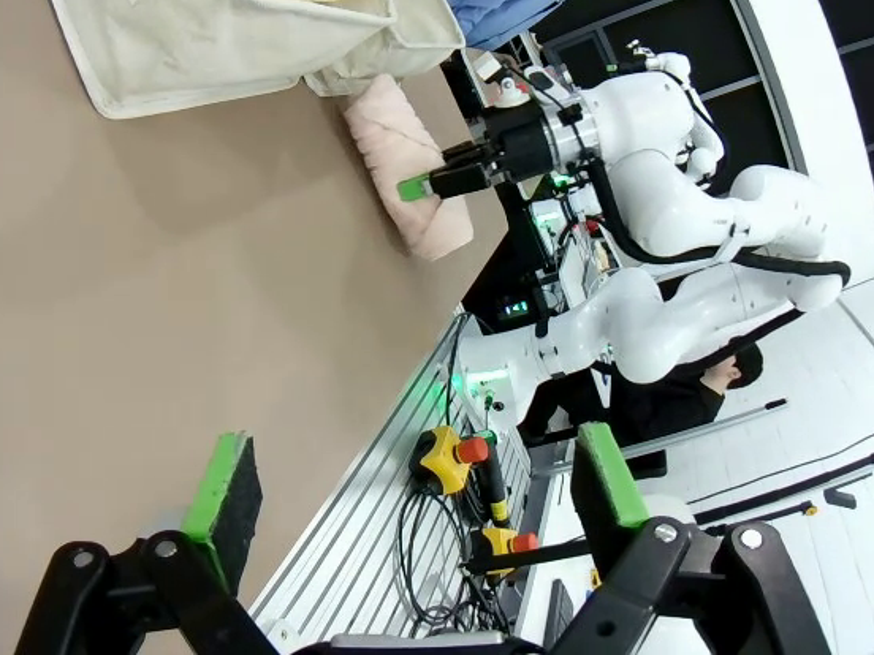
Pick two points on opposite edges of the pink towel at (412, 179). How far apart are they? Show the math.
Real size ≈ 20.8 cm
Edges: (368, 88), (448, 253)
Apparent size = √((448 − 368)² + (253 − 88)²) = 183 px
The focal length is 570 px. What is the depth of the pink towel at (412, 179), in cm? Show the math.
Depth = focal length × real size / apparent size = 570 × 20.8 / 183 = 64.8 cm
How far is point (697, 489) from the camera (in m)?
2.562
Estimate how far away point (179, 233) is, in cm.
37.6
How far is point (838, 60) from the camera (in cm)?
302.3
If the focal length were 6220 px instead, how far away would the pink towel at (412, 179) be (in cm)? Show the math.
Depth = focal length × real size / apparent size = 6220 × 20.8 / 183 = 707.0 cm
